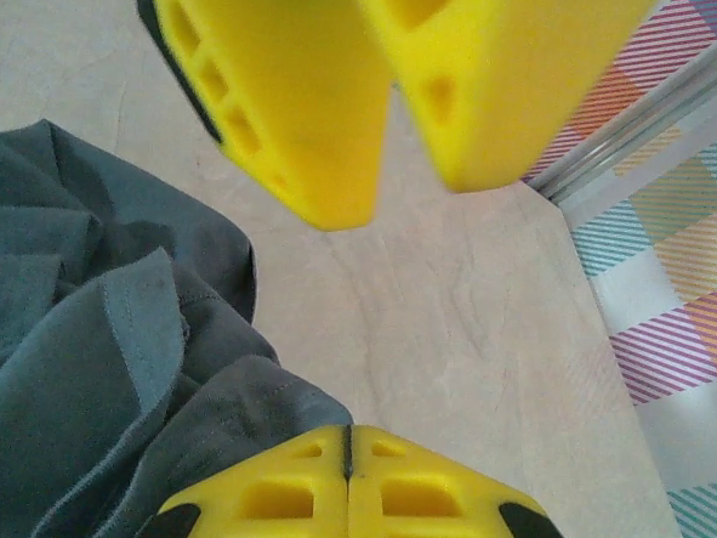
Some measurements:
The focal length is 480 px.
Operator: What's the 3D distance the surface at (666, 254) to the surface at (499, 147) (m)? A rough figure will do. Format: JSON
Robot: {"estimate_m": 0.60}
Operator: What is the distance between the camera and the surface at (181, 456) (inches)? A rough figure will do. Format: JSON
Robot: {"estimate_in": 5}
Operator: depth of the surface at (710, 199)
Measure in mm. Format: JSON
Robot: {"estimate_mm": 548}
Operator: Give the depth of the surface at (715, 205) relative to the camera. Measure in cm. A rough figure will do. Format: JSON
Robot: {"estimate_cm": 54}
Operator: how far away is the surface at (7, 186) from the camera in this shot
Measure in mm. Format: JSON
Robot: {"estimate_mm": 180}
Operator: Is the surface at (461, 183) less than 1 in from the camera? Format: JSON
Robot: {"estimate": false}
